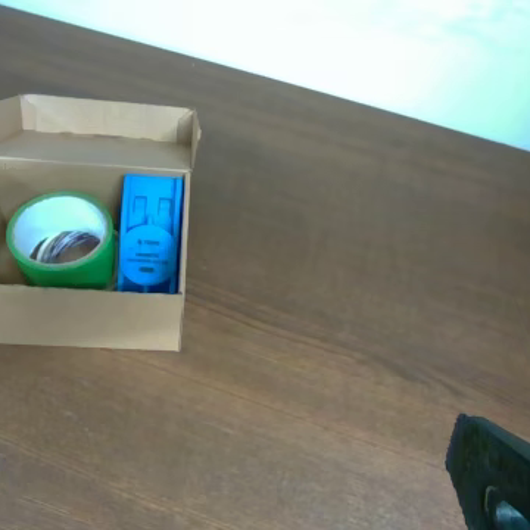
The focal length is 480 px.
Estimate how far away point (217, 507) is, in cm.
37.1
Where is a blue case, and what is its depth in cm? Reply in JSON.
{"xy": [152, 193], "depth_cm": 43.6}
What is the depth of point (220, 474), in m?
0.385
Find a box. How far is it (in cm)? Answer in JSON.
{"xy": [58, 145], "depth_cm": 45.6}
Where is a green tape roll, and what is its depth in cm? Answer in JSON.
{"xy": [61, 212], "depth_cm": 43.9}
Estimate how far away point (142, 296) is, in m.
0.360
